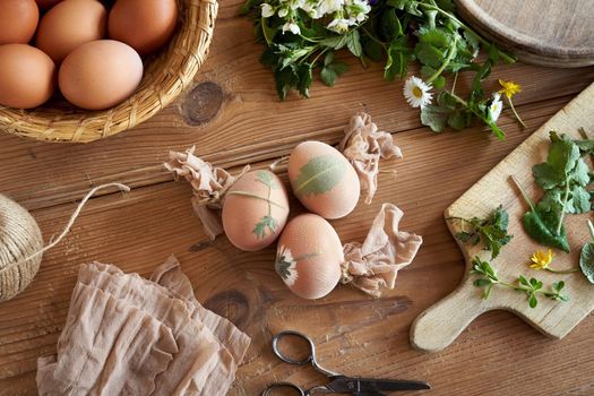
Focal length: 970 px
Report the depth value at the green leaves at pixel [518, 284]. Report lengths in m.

The green leaves at pixel [518, 284] sits about 0.699 m away.

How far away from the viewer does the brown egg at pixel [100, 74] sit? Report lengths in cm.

About 65.5 cm from the camera.

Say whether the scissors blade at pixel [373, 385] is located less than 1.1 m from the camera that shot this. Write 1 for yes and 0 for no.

1

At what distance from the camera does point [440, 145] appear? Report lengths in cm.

I'd estimate 73.1 cm.

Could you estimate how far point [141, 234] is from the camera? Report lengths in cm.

70.6 cm or so.

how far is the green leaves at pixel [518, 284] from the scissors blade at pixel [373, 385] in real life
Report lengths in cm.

Looks like 12.9 cm.

